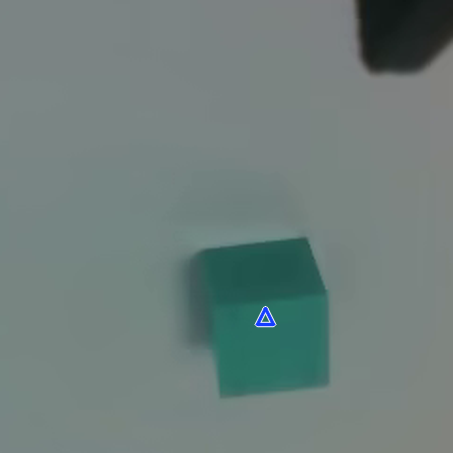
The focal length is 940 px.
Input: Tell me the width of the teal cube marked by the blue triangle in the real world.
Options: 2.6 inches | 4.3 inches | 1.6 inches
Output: 1.6 inches
